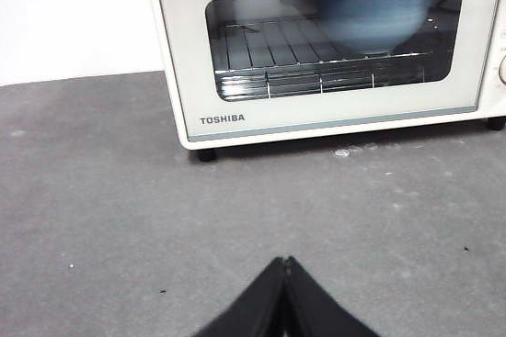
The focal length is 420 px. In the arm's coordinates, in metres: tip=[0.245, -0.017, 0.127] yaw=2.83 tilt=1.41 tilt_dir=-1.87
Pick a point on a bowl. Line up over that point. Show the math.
Bowl: pixel (371, 18)
Where the gripper would land: below the image
Offset right in the image ≈ 0.074 m
Offset up in the image ≈ 0.289 m
Image right, in the arm's axes = (cos(yaw), sin(yaw)) = (cos(2.83), sin(2.83)) = (-0.952, 0.307)
Image up, in the arm's axes = (-sin(yaw), cos(yaw)) = (-0.307, -0.952)
Move = offset right * image right + offset up * image up = 0.074 * (-0.952, 0.307) + 0.289 * (-0.307, -0.952) = (-0.159, -0.252) m
Target = tip + move = (0.245, -0.017) + (-0.159, -0.252) = (0.086, -0.269) m
Length of the move = sqrt((-0.159)^2 + (-0.252)^2) = 0.298 m
Lined up before the move (within 0.02 m)? 0.298 >= 0.02, so no
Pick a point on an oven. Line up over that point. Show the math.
Oven: pixel (350, 103)
Where the gripper would land: below the image
Offset right in the image ≈ 0.060 m
Offset up in the image ≈ 0.293 m
Image right, in the arm's axes = (cos(yaw), sin(yaw)) = (cos(2.83), sin(2.83)) = (-0.952, 0.307)
Image up, in the arm's axes = (-sin(yaw), cos(yaw)) = (-0.307, -0.952)
Move = offset right * image right + offset up * image up = 0.060 * (-0.952, 0.307) + 0.293 * (-0.307, -0.952) = (-0.147, -0.261) m
Target = tip + move = (0.245, -0.017) + (-0.147, -0.261) = (0.098, -0.278) m
Length of the move = sqrt((-0.147)^2 + (-0.261)^2) = 0.300 m
Lined up before the move (within 0.02 m)? 0.300 >= 0.02, so no
